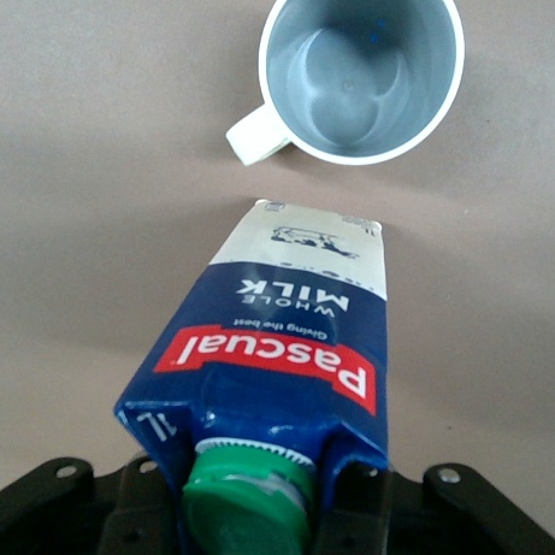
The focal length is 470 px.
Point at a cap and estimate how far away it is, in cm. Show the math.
Location: (248, 497)
Opposite edges: (183, 500), (312, 500)
Size in the image = 312 - 183 = 129 px
Real size ≈ 2.8 cm
Depth = focal length * real size / size in the image = 470 * 2.8 / 129 = 10.2 cm
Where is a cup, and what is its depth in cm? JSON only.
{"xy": [360, 55], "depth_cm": 26.5}
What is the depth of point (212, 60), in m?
0.273
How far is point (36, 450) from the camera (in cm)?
35.7
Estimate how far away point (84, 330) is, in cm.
32.6
